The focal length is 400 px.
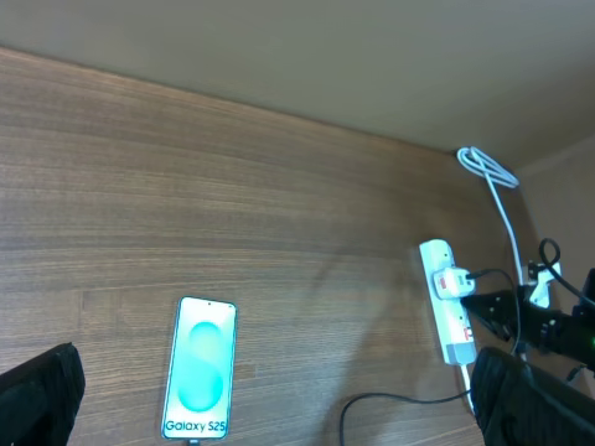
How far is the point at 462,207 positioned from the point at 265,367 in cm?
54.2

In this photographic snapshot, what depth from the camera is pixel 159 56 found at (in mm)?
493

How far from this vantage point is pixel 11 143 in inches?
16.27

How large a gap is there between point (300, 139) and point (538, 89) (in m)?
0.412

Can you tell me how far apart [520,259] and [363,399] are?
0.530 m

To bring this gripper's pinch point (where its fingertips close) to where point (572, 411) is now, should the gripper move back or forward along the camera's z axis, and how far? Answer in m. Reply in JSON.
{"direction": "back", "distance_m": 0.028}

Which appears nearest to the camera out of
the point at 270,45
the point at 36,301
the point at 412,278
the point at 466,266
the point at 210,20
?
the point at 36,301

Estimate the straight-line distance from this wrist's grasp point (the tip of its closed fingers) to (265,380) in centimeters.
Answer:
40.9

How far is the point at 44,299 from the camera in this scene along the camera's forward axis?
0.381m

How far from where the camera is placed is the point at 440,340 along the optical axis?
0.651m

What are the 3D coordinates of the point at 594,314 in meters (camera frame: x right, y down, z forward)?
(0.370, 0.114, 0.509)

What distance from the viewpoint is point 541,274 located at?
2.007 ft

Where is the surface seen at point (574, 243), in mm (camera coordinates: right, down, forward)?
(595, 44, 878)

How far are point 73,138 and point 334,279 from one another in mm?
380

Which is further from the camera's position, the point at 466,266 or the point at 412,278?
the point at 466,266

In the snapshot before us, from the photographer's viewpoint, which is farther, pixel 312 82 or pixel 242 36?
pixel 312 82

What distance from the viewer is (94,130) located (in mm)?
466

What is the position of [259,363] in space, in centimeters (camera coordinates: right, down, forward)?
(-4.5, 16.8, 47.6)

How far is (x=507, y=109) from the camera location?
0.730 metres

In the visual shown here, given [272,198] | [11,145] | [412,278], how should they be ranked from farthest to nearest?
[412,278] > [272,198] > [11,145]

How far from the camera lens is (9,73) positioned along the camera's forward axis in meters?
0.436

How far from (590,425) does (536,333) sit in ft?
1.943

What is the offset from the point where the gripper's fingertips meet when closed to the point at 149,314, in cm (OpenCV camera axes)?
(-15.6, 6.5, 33.4)

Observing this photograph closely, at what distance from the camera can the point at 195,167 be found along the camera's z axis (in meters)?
0.522

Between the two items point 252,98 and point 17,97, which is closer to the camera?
point 17,97

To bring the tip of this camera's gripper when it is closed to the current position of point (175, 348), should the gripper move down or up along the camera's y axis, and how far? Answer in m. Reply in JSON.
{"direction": "down", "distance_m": 0.102}

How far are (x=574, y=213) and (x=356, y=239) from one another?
0.566 meters
